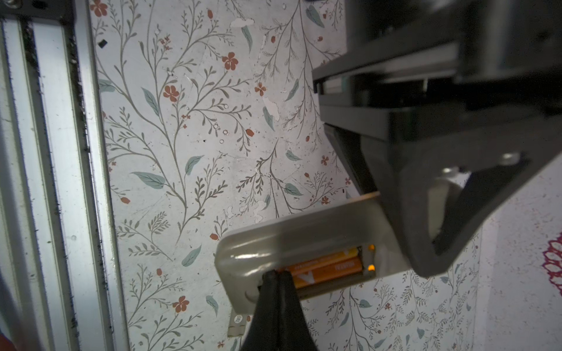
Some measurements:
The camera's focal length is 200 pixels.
Operator: Compute the depth of pixel column 195, row 126 in camera coordinates.
A. 23.2 cm
B. 12.2 cm
Robot: A
Operator: Estimate the depth separation of pixel column 123, row 123 relative to pixel column 439, row 215.
A. 2.8 cm
B. 11.3 cm
C. 5.7 cm
Robot: B
Operator: depth from camera for pixel column 224, row 70
A. 10.2 cm
B. 6.7 cm
C. 23.8 cm
D. 15.6 cm
Robot: C
Operator: Report the depth value at pixel column 63, row 251.
A. 13.0 cm
B. 19.9 cm
Robot: B
Operator: distance from camera to pixel column 383, row 259?
A. 15.8 cm
B. 9.9 cm
Robot: B
Operator: What's the distance from my viewpoint to pixel column 375, row 209?
A. 36.9 cm
B. 9.5 cm
C. 23.4 cm
D. 14.9 cm
Robot: B
